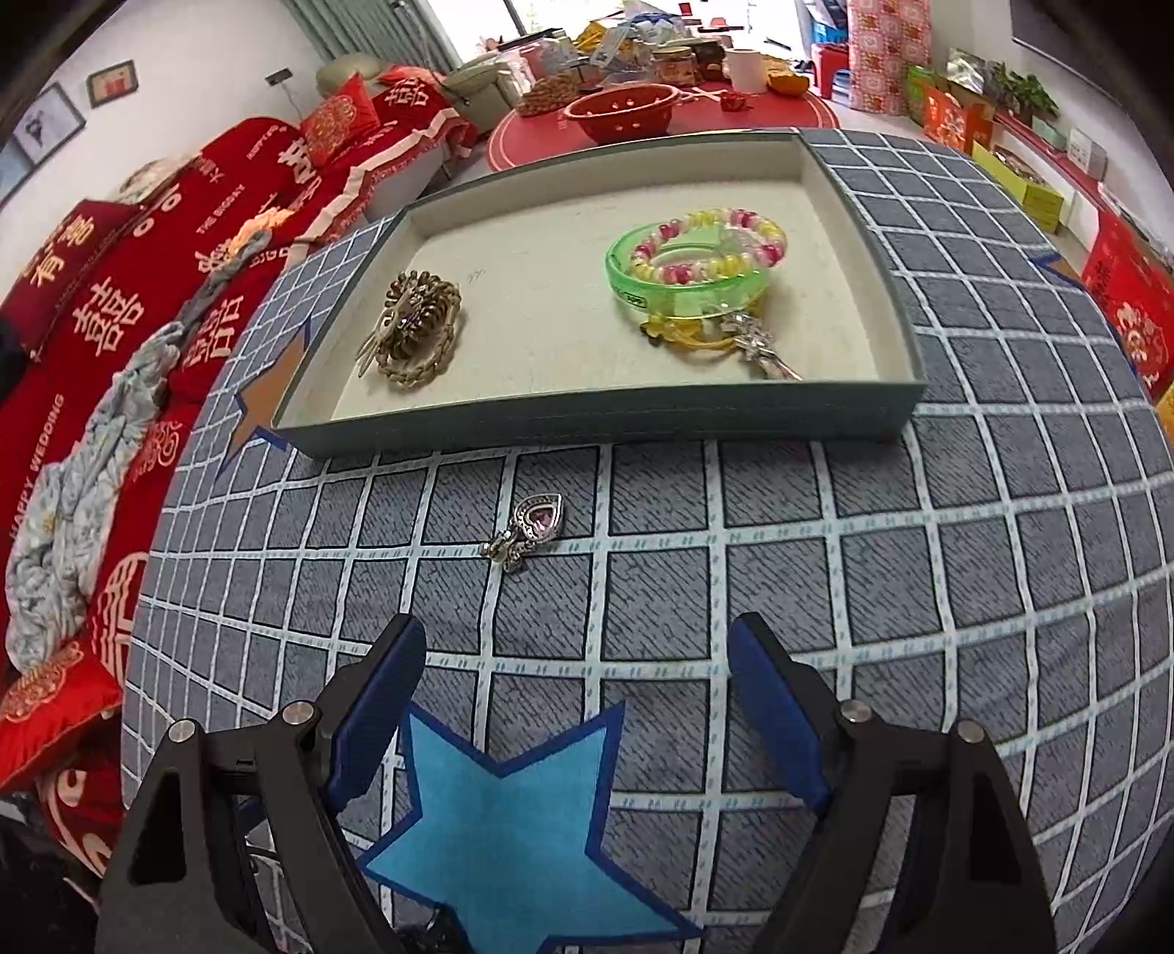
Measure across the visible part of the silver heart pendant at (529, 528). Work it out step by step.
True size ~ 3.3 cm
Edges: (500, 563), (559, 494)
Size in pixels = sqrt((559 - 500)**2 + (563 - 494)**2) = 91 px
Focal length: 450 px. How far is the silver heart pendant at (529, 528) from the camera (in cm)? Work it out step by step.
Distance = focal length * true size / size in pixels = 450 * 3.3 / 91 = 16.3 cm
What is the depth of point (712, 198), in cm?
22.0
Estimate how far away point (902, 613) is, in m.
0.113
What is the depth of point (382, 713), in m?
0.084
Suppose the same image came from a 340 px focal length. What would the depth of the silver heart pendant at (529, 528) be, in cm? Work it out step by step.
Distance = focal length * true size / size in pixels = 340 * 3.3 / 91 = 12.3 cm
